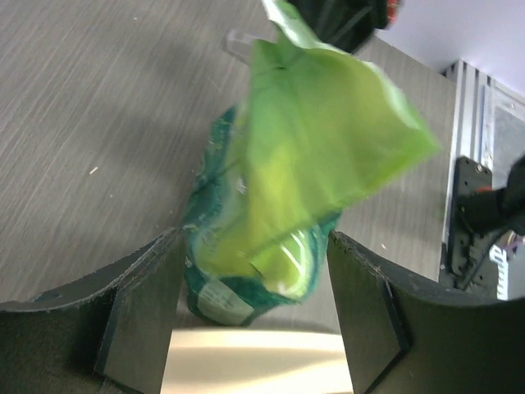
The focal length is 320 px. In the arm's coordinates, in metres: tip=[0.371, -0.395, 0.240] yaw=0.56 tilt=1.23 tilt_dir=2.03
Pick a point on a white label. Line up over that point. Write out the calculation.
White label: pixel (219, 304)
Where the gripper would land: (230, 257)
Gap right in the picture ≈ 0.010 m, ignoring height (the point only appears left of the landing spot because of the viewpoint)
Gap up in the picture ≈ -0.026 m
Picture right, in the arm's axes = (cos(yaw), sin(yaw)) = (cos(0.56), sin(0.56)) = (0.847, 0.531)
Picture up, in the arm's axes = (-sin(yaw), cos(yaw)) = (-0.531, 0.847)
Move = gap right × picture right + gap up × picture up = 0.010 × (0.847, 0.531) + (-0.026) × (-0.531, 0.847) = (0.022, -0.017) m
Goal = tip + move = (0.371, -0.395) + (0.022, -0.017) = (0.393, -0.412) m
Length of the move = √(0.022² + (-0.017)²) = 0.028 m
Lined up already (within 0.02 m)? 0.028 ≥ 0.02, so no
